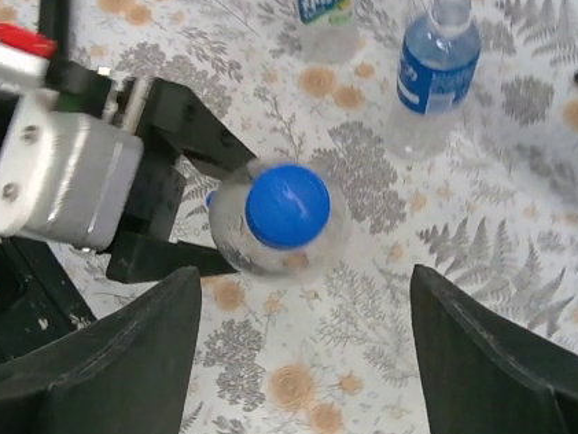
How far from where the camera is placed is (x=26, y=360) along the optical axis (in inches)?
3.40

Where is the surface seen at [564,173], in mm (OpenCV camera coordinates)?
(284, -44, 540)

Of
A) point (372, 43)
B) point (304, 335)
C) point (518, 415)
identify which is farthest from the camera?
point (372, 43)

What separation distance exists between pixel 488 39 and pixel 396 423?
42.6 cm

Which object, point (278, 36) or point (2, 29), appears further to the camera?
point (278, 36)

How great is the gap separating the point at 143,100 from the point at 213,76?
0.400m

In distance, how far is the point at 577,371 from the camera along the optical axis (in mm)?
76

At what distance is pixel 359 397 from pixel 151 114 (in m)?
0.354

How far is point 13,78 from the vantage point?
17.3 cm

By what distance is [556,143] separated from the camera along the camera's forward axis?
552mm

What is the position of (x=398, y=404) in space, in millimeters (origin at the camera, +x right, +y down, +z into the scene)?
(99, 169, 485)

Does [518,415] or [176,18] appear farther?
[176,18]

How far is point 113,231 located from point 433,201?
0.414m

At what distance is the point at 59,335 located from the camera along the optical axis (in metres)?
0.543

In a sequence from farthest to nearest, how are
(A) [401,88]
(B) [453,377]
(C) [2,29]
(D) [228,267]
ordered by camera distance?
(A) [401,88], (D) [228,267], (C) [2,29], (B) [453,377]

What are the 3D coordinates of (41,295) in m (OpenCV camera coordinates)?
(-0.250, 0.080, 0.556)

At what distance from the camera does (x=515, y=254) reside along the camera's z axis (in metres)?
0.519

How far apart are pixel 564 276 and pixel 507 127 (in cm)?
16.7

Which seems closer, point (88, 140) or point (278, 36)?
point (88, 140)

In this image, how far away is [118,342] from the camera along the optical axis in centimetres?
9.2

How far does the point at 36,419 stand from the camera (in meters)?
0.062

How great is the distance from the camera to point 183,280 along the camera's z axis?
5.24 inches

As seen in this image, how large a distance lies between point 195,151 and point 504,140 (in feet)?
1.344
